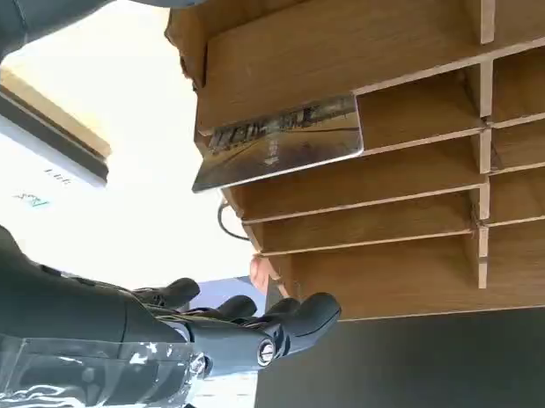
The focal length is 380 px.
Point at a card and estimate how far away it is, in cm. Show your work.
Location: (278, 143)
Edges: (203, 160), (358, 122)
Size in pixels = sqrt((358 - 203)^2 + (160 - 122)^2) = 160 px
Actual size ≈ 5.5 cm
Depth = focal length * actual size / size in pixels = 380 * 5.5 / 160 = 13.1 cm
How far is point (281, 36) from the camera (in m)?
0.154
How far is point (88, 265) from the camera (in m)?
0.611
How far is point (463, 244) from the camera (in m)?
0.215
